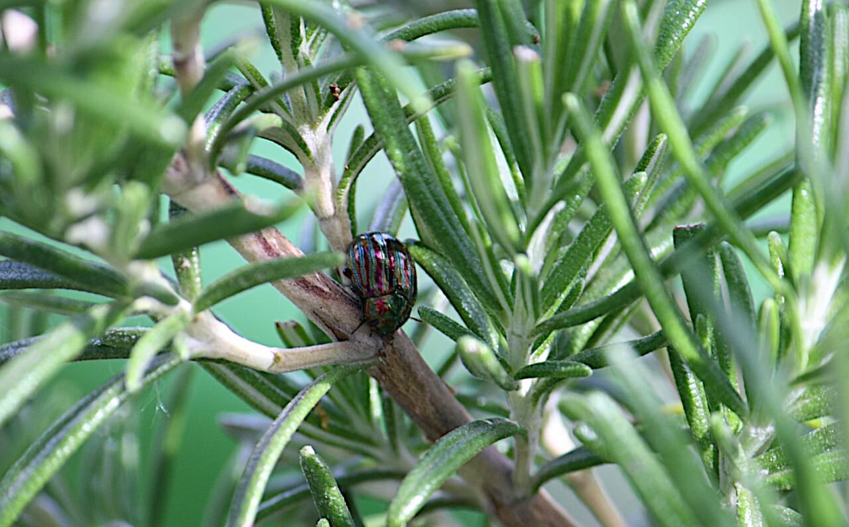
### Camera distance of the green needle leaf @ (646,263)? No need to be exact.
Estimated at 9 centimeters.

